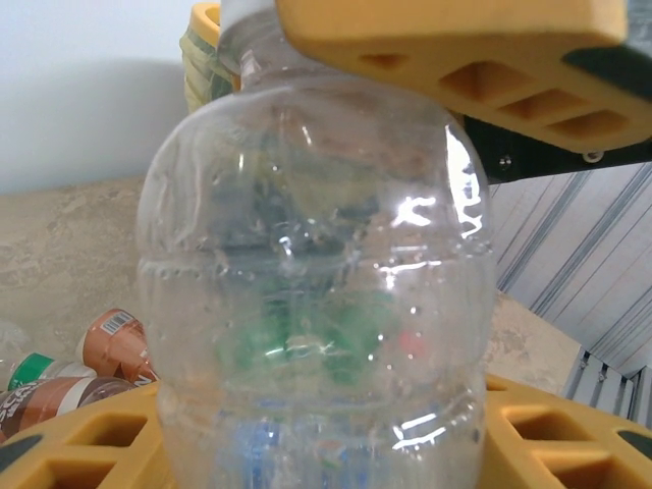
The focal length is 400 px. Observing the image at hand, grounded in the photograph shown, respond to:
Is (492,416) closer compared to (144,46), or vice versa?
(492,416)

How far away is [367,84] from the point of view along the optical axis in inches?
2.58

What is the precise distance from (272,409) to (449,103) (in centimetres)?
5.3

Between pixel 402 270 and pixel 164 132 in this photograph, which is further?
pixel 164 132

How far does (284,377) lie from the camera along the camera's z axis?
0.183 ft

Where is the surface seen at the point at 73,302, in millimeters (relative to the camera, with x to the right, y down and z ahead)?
(-276, 67, 438)

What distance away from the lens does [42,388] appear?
0.841ft

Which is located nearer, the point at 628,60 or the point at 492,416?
the point at 628,60

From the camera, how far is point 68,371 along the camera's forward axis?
1.069 feet

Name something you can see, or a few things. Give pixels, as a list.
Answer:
- clear plastic bottle (317, 276)

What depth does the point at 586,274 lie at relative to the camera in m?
0.680

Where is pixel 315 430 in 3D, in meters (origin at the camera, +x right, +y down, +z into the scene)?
(-0.001, 0.025, 0.052)

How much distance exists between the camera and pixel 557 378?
1.861 feet

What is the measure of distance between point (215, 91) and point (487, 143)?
294 mm

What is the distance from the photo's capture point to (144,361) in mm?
345

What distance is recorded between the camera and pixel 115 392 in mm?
247

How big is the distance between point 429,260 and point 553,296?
0.781 metres

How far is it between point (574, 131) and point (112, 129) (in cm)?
69.6
